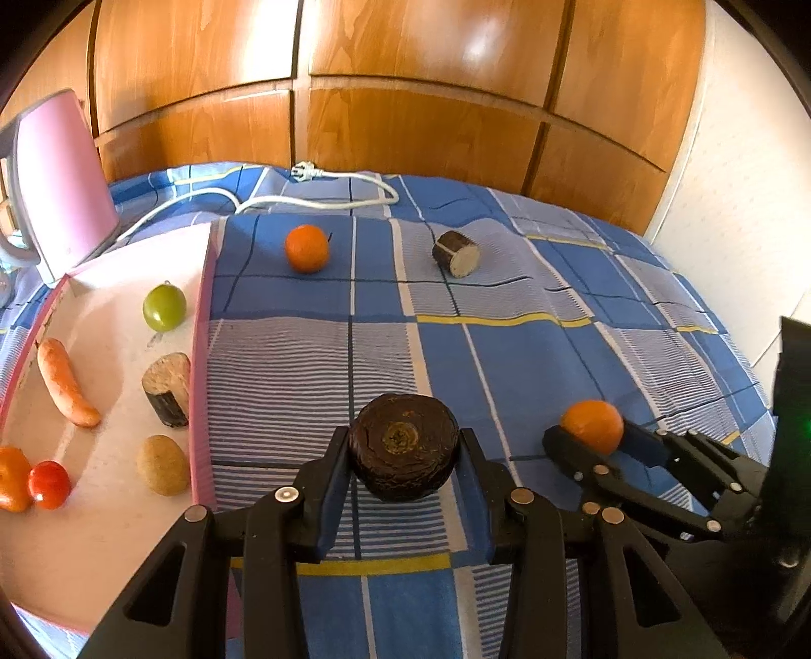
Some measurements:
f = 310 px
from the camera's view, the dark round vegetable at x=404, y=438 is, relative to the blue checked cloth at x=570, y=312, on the left.
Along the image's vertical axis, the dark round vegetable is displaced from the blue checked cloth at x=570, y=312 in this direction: down.
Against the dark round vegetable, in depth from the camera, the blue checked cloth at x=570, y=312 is farther.
